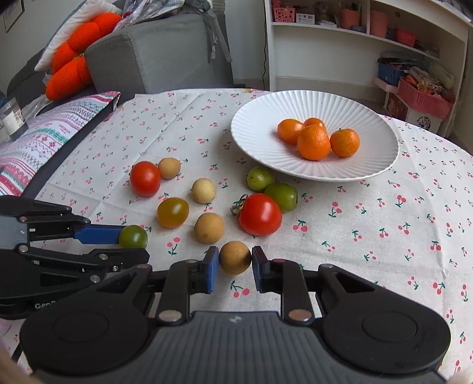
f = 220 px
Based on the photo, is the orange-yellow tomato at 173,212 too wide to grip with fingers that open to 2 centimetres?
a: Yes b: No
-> a
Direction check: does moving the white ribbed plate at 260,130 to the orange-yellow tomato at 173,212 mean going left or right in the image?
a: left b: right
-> a
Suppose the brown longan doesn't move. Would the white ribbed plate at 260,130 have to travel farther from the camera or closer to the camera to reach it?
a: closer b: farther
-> a
